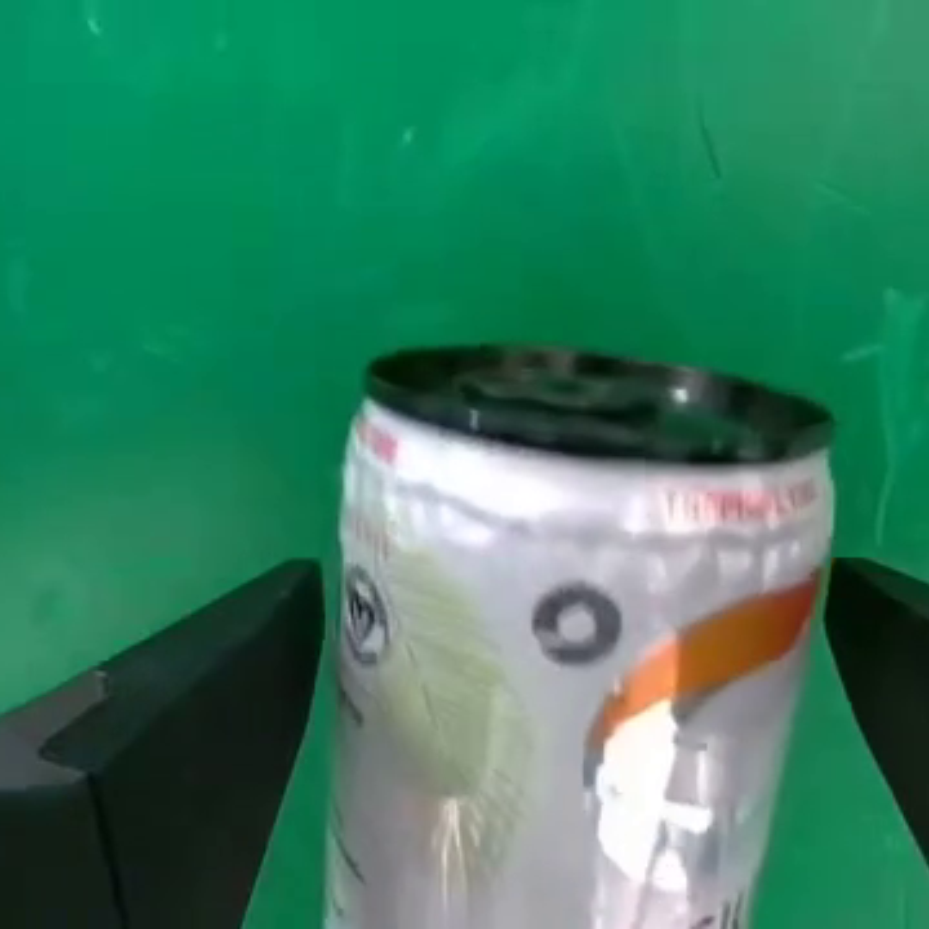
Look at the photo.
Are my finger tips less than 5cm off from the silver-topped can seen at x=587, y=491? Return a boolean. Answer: True
